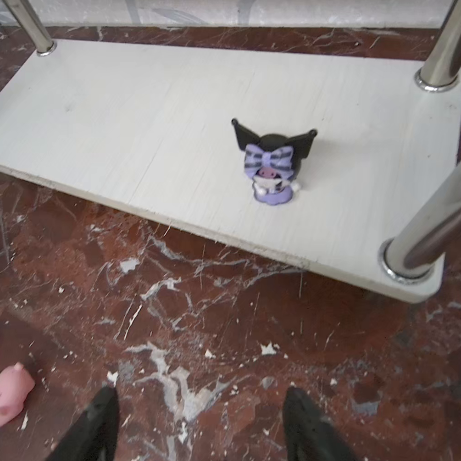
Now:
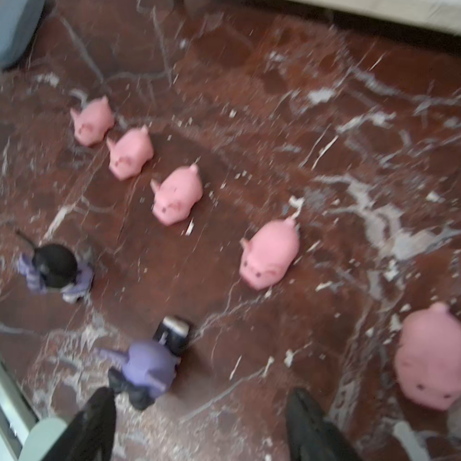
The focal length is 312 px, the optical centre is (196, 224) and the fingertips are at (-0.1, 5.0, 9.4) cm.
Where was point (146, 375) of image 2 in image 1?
out of view
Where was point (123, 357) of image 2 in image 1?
out of view
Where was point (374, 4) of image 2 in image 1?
[136, 211]
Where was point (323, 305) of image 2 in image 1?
out of view
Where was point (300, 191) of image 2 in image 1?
[115, 364]
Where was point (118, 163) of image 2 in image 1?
out of view
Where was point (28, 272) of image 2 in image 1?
out of view
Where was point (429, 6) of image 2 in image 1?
[167, 218]
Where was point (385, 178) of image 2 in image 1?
[176, 341]
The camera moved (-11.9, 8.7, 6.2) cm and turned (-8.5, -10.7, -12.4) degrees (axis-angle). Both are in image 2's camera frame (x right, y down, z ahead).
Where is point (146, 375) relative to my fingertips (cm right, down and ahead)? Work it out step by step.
Same point in image 1: out of view, so can't triangulate
Estimated depth: about 18.8 cm
Right of the camera: about -3.0 cm
Down from the camera: about 8.6 cm
Offset = (right, down, depth) - fingertips = (-3.0, 8.6, 18.8) - (-0.1, 5.0, 9.4) = (-2.9, 3.6, 9.4) cm
Would the fingertips close on that exact spot? no
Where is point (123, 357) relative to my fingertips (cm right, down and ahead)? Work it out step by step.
Same point in image 1: out of view, so can't triangulate
Estimated depth: about 19.5 cm
Right of the camera: about -4.5 cm
Down from the camera: about 7.8 cm
Offset = (right, down, depth) - fingertips = (-4.5, 7.8, 19.5) - (-0.1, 5.0, 9.4) = (-4.4, 2.8, 10.1) cm
Would the fingertips close on that exact spot? no
